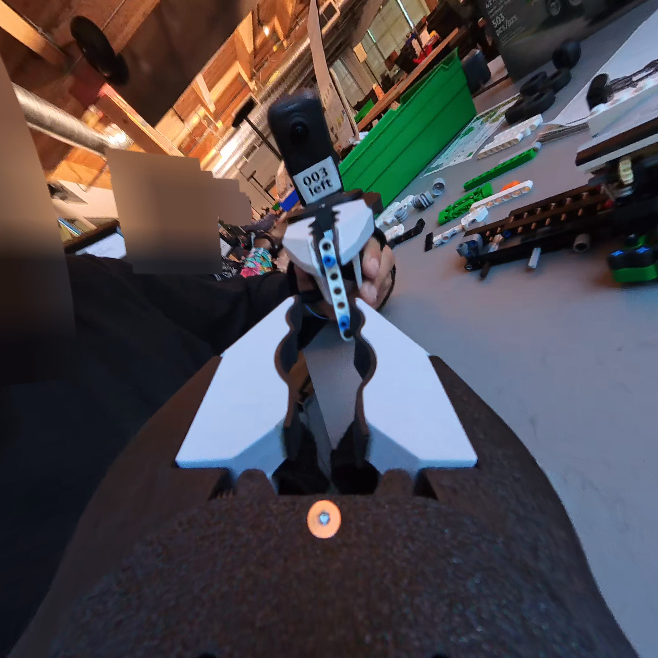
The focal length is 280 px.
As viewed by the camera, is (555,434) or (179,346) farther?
(179,346)

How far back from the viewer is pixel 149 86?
125.25 inches

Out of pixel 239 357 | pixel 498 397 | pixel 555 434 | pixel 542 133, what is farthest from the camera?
pixel 542 133

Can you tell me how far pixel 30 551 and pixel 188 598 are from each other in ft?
0.83

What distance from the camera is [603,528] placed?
3.79 inches

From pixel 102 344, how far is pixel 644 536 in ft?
1.32

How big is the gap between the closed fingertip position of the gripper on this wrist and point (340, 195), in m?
0.14

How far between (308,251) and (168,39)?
15.367 ft

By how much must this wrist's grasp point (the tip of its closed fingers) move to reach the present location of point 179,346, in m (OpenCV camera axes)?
(-0.193, 0.038, 0.206)

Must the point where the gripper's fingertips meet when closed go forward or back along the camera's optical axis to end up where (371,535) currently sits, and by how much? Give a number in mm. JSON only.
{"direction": "back", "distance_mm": 105}

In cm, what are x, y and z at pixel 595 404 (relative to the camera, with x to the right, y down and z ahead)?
(11.5, 3.3, 11.9)

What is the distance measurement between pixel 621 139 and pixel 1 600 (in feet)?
1.34

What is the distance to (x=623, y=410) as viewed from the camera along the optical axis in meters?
0.11

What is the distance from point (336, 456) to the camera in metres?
0.19

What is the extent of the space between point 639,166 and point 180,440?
208 mm

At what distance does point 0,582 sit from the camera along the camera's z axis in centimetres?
17.0

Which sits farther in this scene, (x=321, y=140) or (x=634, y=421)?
(x=321, y=140)

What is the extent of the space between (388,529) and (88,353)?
0.34 m

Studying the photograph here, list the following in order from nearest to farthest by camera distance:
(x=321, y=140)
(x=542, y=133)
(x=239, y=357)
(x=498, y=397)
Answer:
(x=239, y=357)
(x=498, y=397)
(x=321, y=140)
(x=542, y=133)

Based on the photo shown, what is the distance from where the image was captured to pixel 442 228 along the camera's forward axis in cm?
31.8

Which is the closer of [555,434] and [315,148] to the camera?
[555,434]

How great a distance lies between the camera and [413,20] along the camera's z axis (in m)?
4.97

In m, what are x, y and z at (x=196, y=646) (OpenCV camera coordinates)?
(-0.018, 0.043, 0.037)

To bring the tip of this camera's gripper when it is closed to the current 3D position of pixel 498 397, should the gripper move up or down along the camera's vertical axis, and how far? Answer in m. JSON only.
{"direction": "down", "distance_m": 0.053}

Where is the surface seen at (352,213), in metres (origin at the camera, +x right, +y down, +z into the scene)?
(0.016, -0.077, 0.184)

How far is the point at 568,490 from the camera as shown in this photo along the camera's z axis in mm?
108

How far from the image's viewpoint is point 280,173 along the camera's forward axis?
10.508ft
